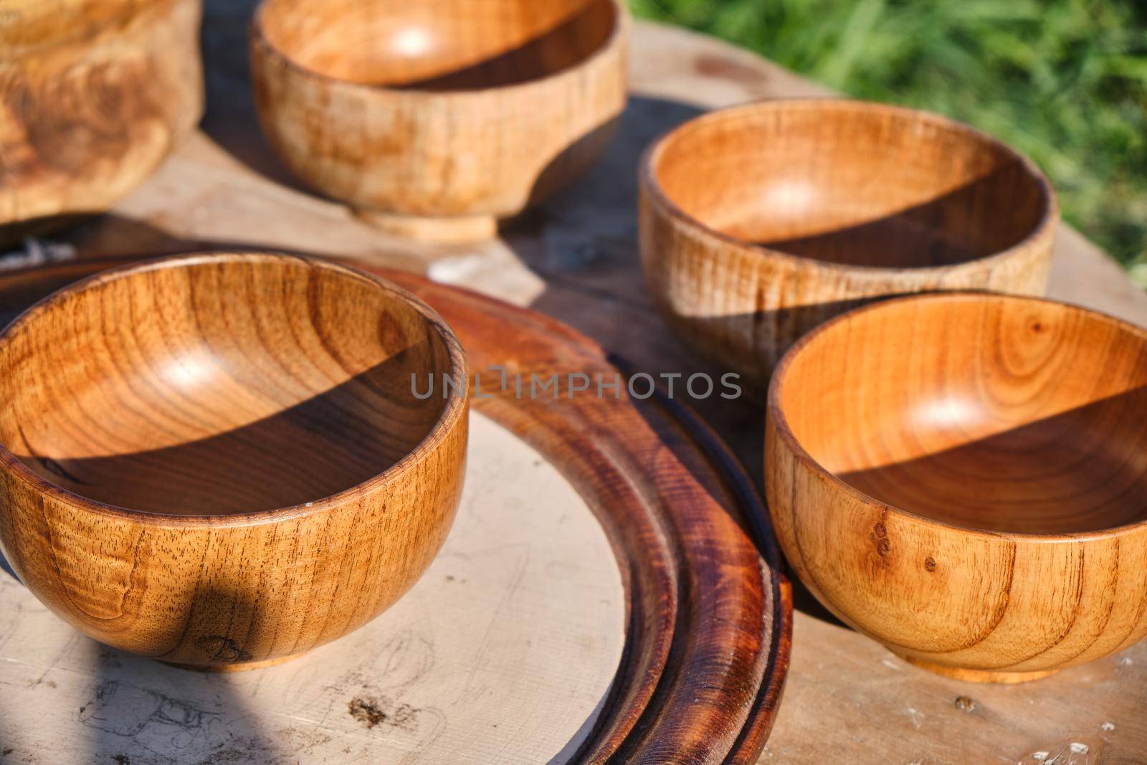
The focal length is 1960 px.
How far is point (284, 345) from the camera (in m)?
0.544
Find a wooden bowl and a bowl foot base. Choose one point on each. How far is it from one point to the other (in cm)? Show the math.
Wooden bowl: at (829, 220), depth ≈ 65.3 cm
Bowl foot base: at (978, 672), depth ≈ 50.2 cm
Difference in the image plane ≈ 12.9 cm
Depth difference = 65.3 - 50.2 = 15.1 cm
Distance = sqrt(difference in the image plane^2 + depth difference^2) = sqrt(12.9^2 + 15.1^2) = 19.9 cm
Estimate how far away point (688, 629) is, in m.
0.486
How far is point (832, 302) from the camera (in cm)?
54.2
